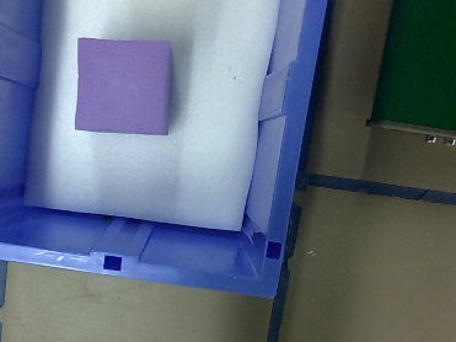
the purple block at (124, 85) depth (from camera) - 36.8 cm
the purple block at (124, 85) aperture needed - 6.0 cm
